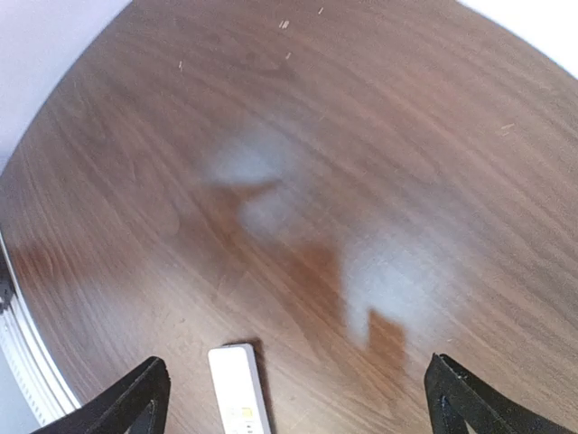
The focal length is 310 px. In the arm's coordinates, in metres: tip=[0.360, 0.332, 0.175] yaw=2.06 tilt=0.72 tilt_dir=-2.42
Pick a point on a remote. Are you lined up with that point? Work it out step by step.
Remote: at (231, 362)
Where the gripper would land if lowered vertically: (335, 333)
Offset right in the picture ≈ -0.087 m
Offset up in the picture ≈ -0.026 m
Picture right, in the arm's axes = (cos(yaw), sin(yaw)) = (cos(2.06), sin(2.06)) = (-0.470, 0.883)
Picture up, in the arm's axes = (-sin(yaw), cos(yaw)) = (-0.883, -0.470)
Move = offset right × picture right + offset up × picture up = -0.087 × (-0.470, 0.883) + (-0.026) × (-0.883, -0.470) = (0.064, -0.065) m
New position = tip + move = (0.360, 0.332) + (0.064, -0.065) = (0.424, 0.267) m
Distance to move = √(0.064² + (-0.065)²) = 0.091 m
Lined up (within 0.02 m)? 0.091 ≥ 0.02, so no
